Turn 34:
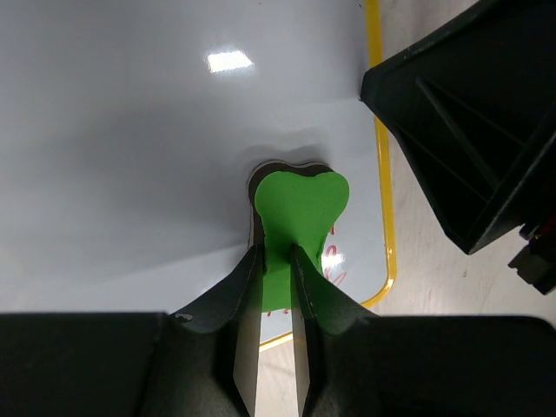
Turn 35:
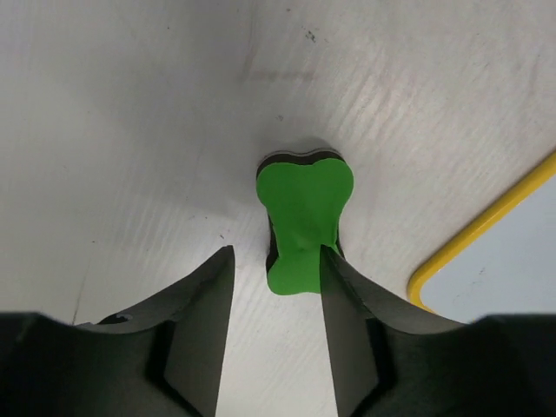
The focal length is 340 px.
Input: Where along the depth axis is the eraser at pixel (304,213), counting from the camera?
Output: ~14.6 cm
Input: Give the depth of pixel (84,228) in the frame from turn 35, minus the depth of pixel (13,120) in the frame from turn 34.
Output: 5.7 cm
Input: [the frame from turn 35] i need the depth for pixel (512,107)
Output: ~13.7 cm
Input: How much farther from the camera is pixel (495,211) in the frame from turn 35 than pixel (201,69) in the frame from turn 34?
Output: 4.2 cm
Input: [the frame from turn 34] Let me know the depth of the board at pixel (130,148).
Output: ~12.3 cm
